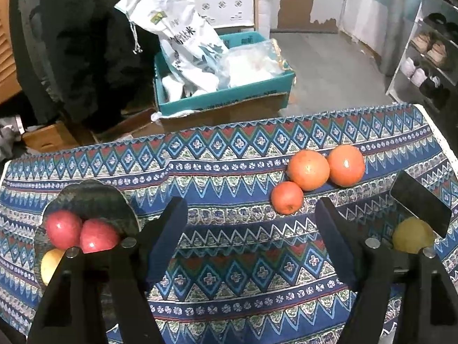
### in this photo, which way does the small orange at (287, 196) have to slide to end up at the bright red apple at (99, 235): right or left?
Left.

### To get the yellow fruit at (412, 235) to the horizontal middle of the wrist-camera image, which way does it need to be moved sideways?
Left.

### Does the small orange at (287, 196) have a width smaller than 10 cm? Reply YES or NO.
YES.

